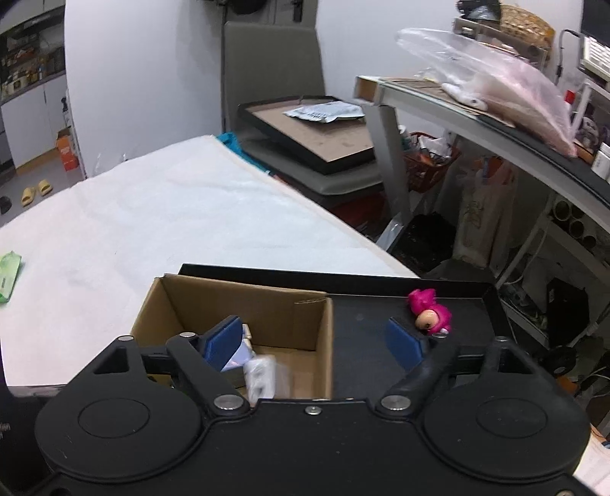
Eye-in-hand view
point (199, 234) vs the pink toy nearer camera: The pink toy.
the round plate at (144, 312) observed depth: Not in the image.
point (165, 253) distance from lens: 0.35 m.
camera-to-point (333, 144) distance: 0.67 m.
